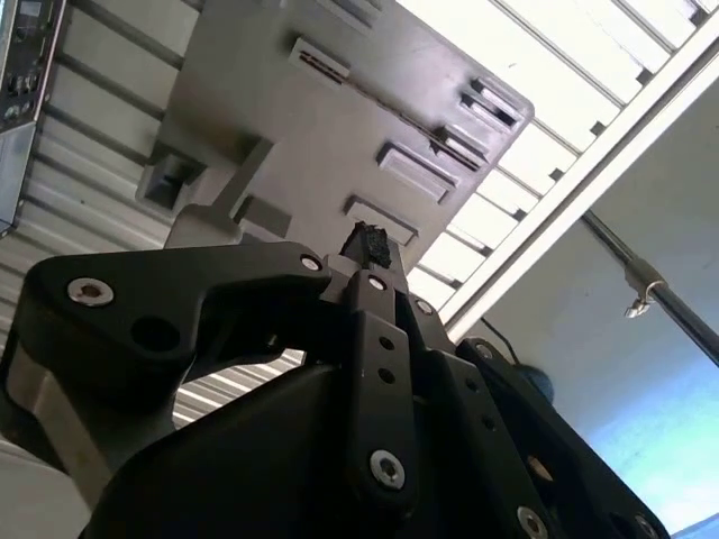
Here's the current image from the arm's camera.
Who is nearer to the camera, the spot at (588, 240) or the spot at (378, 460)? spot at (378, 460)
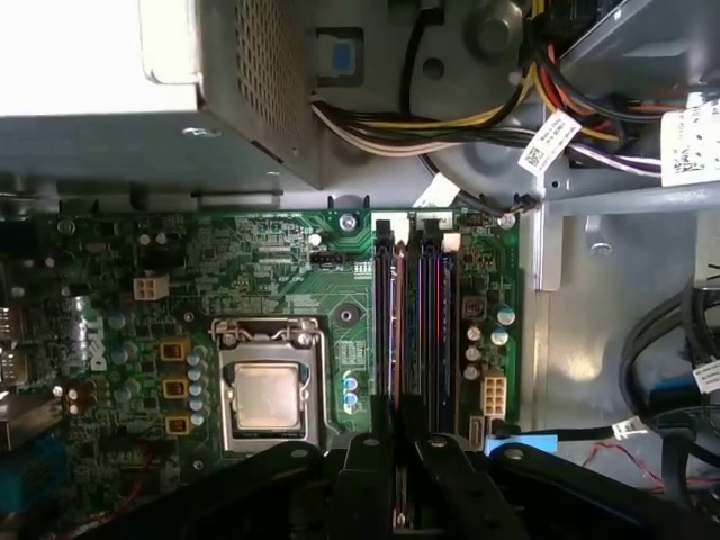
Who is nearer to the camera, the spot at (227, 104) or the spot at (201, 252)? spot at (227, 104)
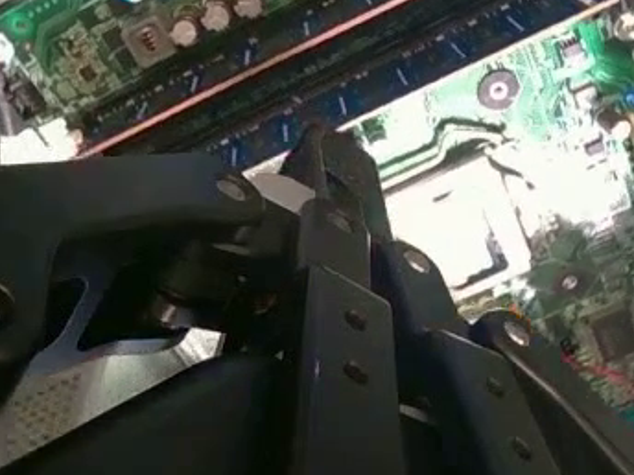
Who is nearer to the camera, the spot at (218, 214) or the spot at (544, 85)? spot at (218, 214)
